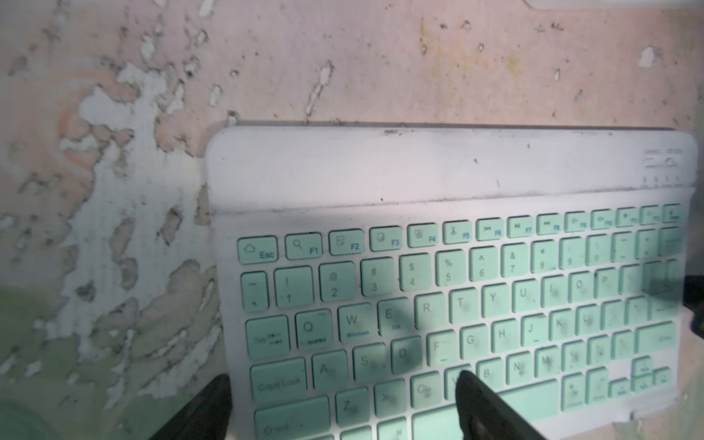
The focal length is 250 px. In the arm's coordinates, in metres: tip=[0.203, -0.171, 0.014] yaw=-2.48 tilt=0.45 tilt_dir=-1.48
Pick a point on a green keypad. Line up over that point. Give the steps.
Green keypad: at (377, 268)
Where the gripper would land: (347, 368)
Error right in the picture ≈ 0.013 m
Error up in the picture ≈ 0.035 m
Picture right, in the arm's axes = (cos(yaw), sin(yaw)) = (cos(-2.48), sin(-2.48)) = (-0.789, -0.614)
Picture up, in the arm's axes = (-sin(yaw), cos(yaw)) = (0.614, -0.789)
Move = error right · picture right + error up · picture up = 0.013 · (-0.789, -0.614) + 0.035 · (0.614, -0.789) = (0.011, -0.036) m
Goal = tip + move = (0.203, -0.171) + (0.011, -0.036) = (0.214, -0.207) m
Length of the move = √(0.011² + (-0.036)²) = 0.038 m
Already lined up (within 0.02 m)? 0.038 ≥ 0.02, so no
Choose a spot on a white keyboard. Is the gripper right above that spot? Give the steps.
White keyboard: at (419, 254)
Where the gripper would land: (347, 368)
Error right in the picture ≈ 0.031 m
Error up in the picture ≈ 0.040 m
Picture right, in the arm's axes = (cos(yaw), sin(yaw)) = (cos(-2.48), sin(-2.48)) = (-0.789, -0.614)
Picture up, in the arm's axes = (-sin(yaw), cos(yaw)) = (0.614, -0.789)
Move = error right · picture right + error up · picture up = 0.031 · (-0.789, -0.614) + 0.040 · (0.614, -0.789) = (0.000, -0.051) m
Goal = tip + move = (0.203, -0.171) + (0.000, -0.051) = (0.203, -0.222) m
Length of the move = √(0.000² + (-0.051)²) = 0.051 m
Lined up (within 0.02 m)? 0.051 ≥ 0.02, so no
